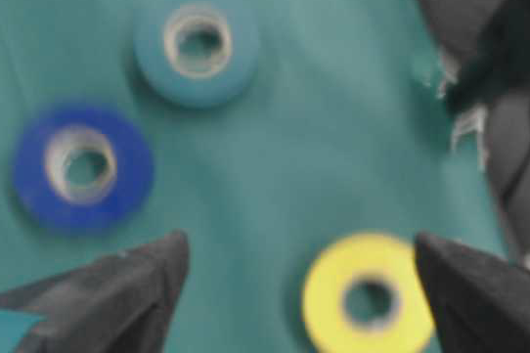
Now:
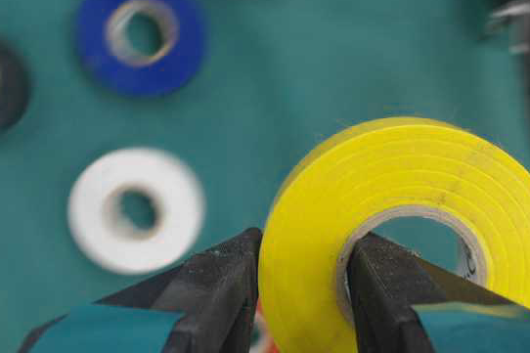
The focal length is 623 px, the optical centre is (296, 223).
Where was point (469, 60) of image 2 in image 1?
[431, 174]
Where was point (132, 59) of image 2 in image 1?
[74, 195]
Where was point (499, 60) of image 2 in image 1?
[461, 173]
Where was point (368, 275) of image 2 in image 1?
on the gripper
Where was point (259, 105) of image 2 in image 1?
[213, 235]
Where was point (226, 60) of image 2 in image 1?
[176, 191]
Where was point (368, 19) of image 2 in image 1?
[322, 140]
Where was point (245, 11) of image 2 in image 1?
[194, 140]
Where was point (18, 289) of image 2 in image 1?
out of view
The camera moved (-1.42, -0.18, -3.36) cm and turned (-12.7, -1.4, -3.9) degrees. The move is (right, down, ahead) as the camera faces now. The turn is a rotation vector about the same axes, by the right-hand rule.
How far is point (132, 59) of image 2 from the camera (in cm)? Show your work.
Same point in image 1: (74, 195)
Lens distortion: small
Without the rotation = (74, 195) rotated by (12.7, 1.4, 3.9) degrees = (90, 39)
Shift in x = 90 - 132 = -42 px
Pixels from centre = 90 - 296 = -206 px
Depth = (focal length × move right - pixels from centre × move ahead) / shift = (623 × (-1.42) - (-206) × (-3.36)) / (-42) = (-884.66 - 692.16) / (-42) = -1576.82 / (-42) = 37.5 cm
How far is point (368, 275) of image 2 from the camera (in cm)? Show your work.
Same point in image 1: it moves with the camera, so can't triangulate
Estimated depth ≈ 11.9 cm
